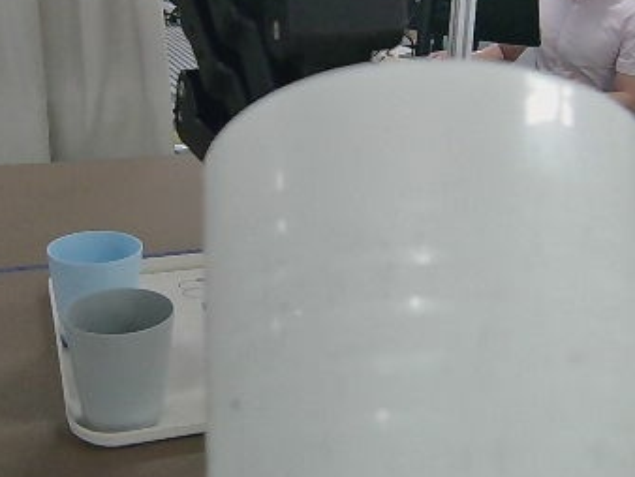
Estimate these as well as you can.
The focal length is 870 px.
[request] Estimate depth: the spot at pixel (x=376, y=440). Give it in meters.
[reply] approximately 0.141m
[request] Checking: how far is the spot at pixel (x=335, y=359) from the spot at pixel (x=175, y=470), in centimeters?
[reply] approximately 46.6cm
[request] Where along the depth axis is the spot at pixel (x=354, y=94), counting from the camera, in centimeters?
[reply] approximately 15.2cm
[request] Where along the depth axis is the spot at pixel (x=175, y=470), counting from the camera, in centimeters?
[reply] approximately 58.2cm
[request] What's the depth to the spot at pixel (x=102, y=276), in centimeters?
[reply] approximately 69.2cm
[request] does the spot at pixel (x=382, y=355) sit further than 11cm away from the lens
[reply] yes
